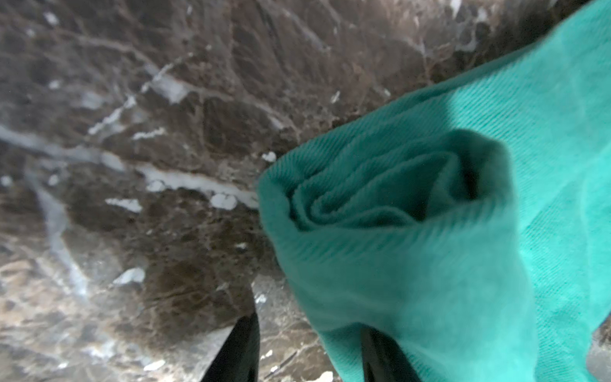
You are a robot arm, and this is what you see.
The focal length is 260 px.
Find the depth of the point at 137,166. Report lengths in centimetres. Roughly is fine. Return JSON. -> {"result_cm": 8}
Compare the depth of the point at 347,35 and the point at 576,196. Which is farther? Return JSON. -> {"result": "point at 576,196"}
Which is closer: the point at 229,236, the point at 550,316? Return JSON. -> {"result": "point at 229,236"}
Camera distance of the point at 139,168 (centimetres)? Roughly is fine. Return JSON. -> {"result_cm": 8}
what is distance of the point at 56,294 to the camera
Report lengths in centimetres. Roughly is fine. Return JSON. -> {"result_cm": 8}
